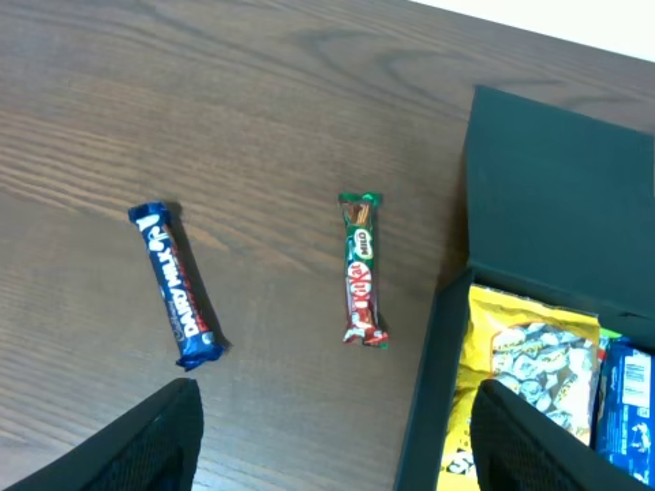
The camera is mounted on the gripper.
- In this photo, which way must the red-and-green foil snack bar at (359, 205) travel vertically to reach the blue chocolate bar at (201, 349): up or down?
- down
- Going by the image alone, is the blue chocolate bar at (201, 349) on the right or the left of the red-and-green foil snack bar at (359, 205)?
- left
